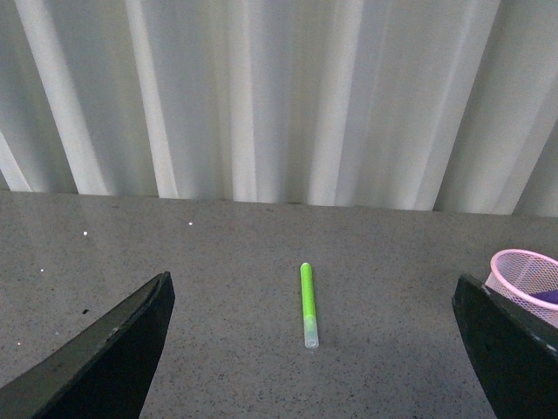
From the fingertips, how far forward (along the gripper axis) is the green pen? (Unit: millimeters) Roughly is fine. Reply in plain English.
=> The axial distance from the jaws to the green pen is 245 mm.
My camera shows the green pen; should I move up or down in this frame to point straight at it? Reply in plain English.
=> In my own camera frame, to point at the green pen I have to go down.
